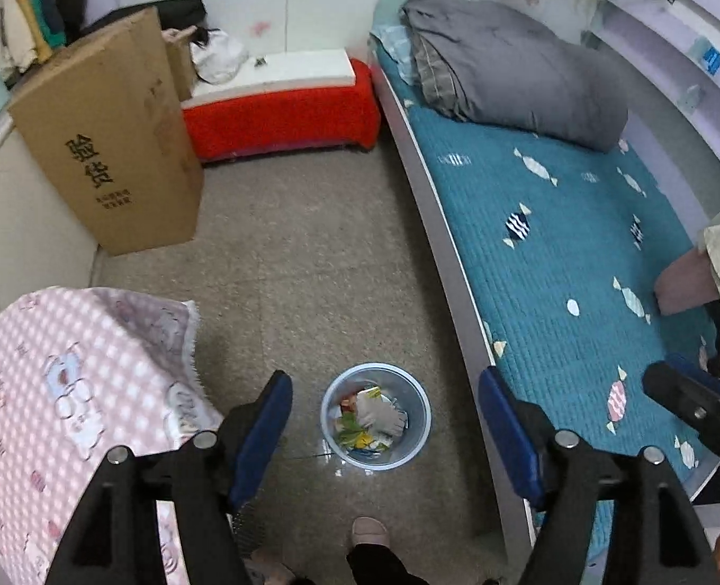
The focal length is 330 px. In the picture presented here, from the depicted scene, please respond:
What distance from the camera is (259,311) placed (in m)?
1.044

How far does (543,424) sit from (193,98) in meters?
1.358

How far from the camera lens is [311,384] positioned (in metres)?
0.956

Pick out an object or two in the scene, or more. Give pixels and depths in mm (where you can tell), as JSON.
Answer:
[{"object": "cardboard box", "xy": [111, 147]}, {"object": "speckled floor", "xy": [302, 265], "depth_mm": 1129}, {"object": "pink checked cloth", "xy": [58, 387]}, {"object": "bed", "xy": [556, 265], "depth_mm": 694}, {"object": "pale blue bin", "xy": [375, 423], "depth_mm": 825}]

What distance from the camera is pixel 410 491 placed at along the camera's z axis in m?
0.829

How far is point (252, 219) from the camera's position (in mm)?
1196

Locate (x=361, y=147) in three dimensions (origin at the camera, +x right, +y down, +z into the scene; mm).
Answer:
(-2, -673, 1409)

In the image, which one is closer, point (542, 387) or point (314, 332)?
point (542, 387)

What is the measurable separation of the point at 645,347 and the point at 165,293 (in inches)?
60.23

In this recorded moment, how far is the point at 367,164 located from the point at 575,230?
92.0cm

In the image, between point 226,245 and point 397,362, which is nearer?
point 397,362

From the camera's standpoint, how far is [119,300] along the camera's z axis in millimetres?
359

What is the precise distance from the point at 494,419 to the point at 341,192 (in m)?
1.278

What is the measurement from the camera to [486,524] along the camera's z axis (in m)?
0.776

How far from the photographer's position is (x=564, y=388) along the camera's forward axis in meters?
0.556

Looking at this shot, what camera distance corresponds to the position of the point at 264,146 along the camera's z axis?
1.228 m

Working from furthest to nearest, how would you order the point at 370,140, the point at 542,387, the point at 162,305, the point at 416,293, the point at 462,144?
the point at 370,140 → the point at 416,293 → the point at 462,144 → the point at 542,387 → the point at 162,305

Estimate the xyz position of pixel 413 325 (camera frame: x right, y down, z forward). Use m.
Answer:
(0.176, 0.110, 1.060)
